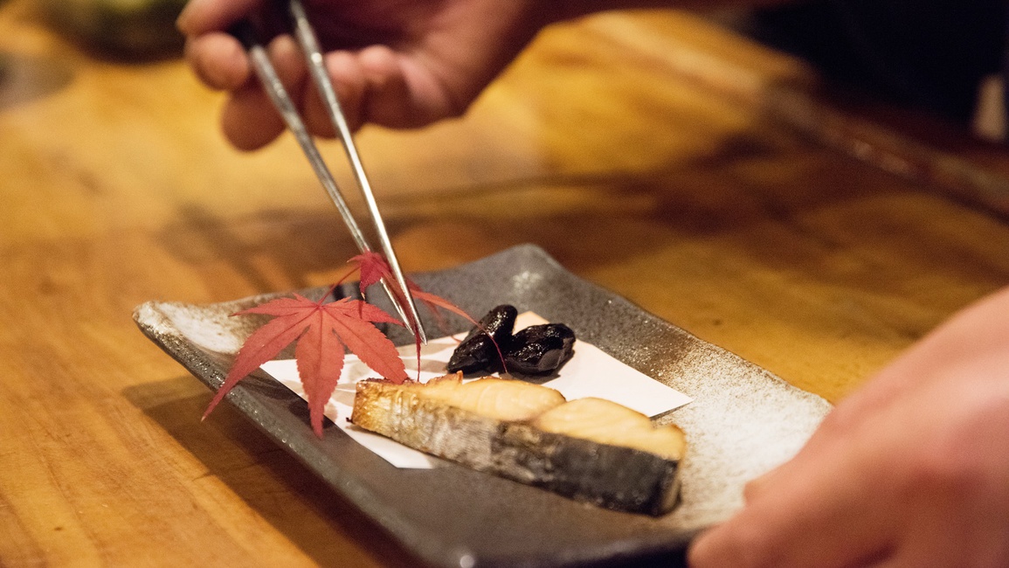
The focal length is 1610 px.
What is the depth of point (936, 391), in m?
0.371
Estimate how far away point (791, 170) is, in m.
0.788
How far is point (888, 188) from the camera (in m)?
0.762
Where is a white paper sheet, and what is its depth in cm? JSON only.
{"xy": [441, 349], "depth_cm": 53.2}
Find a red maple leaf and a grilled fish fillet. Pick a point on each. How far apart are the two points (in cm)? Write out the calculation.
Red maple leaf: pixel (316, 345), depth ≈ 47.6 cm
Grilled fish fillet: pixel (532, 438), depth ≈ 44.3 cm
Offset across the image ≈ 6.8 cm
Depth offset = 47.6 - 44.3 = 3.3 cm
Distance = sqrt(offset across the image^2 + depth offset^2) = sqrt(6.8^2 + 3.3^2) = 7.6 cm
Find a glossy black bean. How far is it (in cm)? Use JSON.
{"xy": [540, 349], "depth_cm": 50.5}
